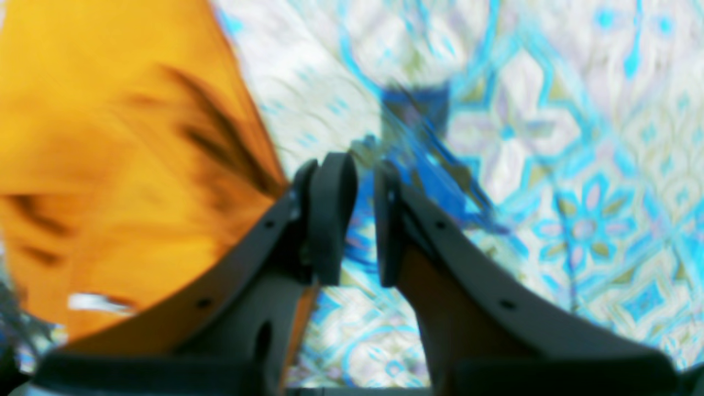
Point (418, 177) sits 7.7 inches from the camera.
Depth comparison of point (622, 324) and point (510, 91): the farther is point (622, 324).
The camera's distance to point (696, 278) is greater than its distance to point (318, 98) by 1.6 inches.
